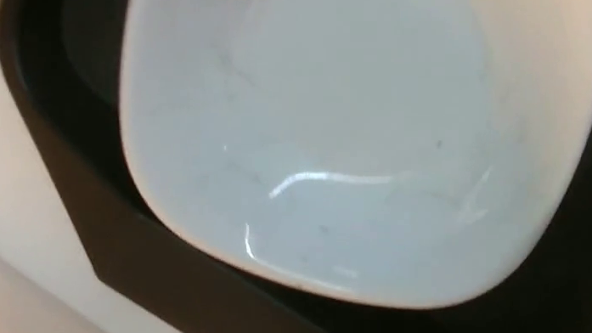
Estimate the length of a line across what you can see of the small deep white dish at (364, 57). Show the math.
True size ≈ 12.6 cm
Opposite edges: (130, 1), (591, 120)
Size in the image = √((591 - 130)² + (120 - 1)²) = 476 px
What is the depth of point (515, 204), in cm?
21.8
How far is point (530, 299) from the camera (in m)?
0.25
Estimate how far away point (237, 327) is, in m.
0.23
